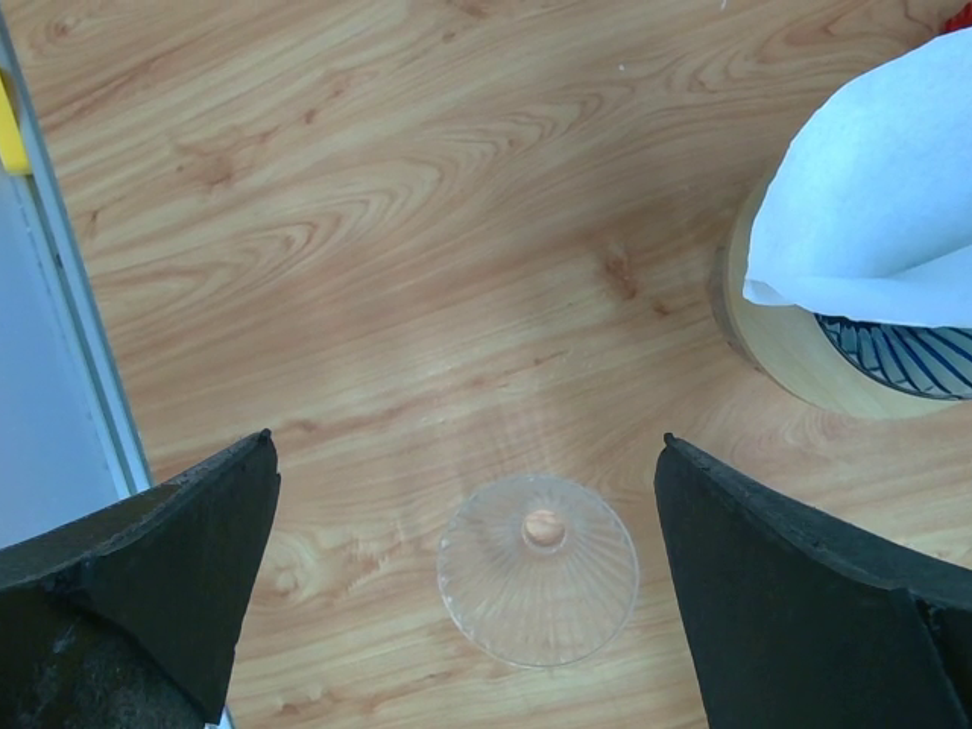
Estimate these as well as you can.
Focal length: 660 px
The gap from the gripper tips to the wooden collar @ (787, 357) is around 17.4 centimeters.
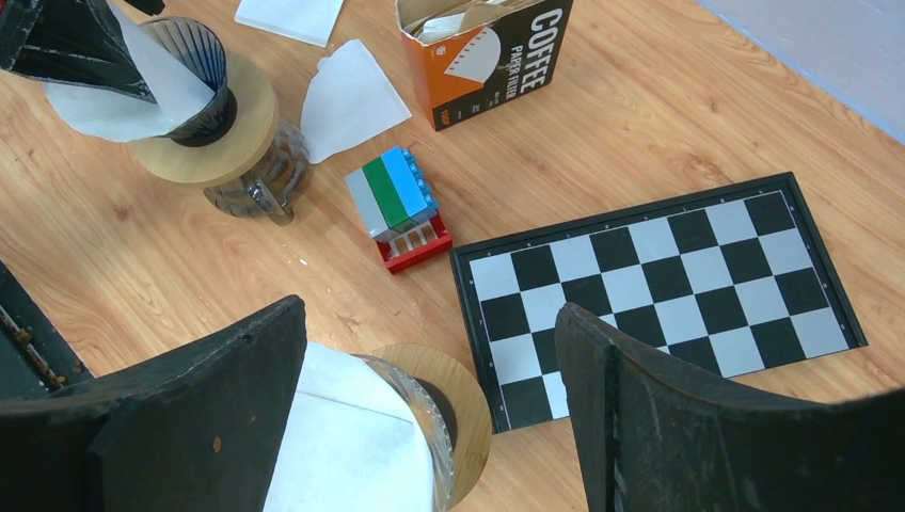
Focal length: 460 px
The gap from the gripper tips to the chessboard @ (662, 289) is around 30.4 centimeters.
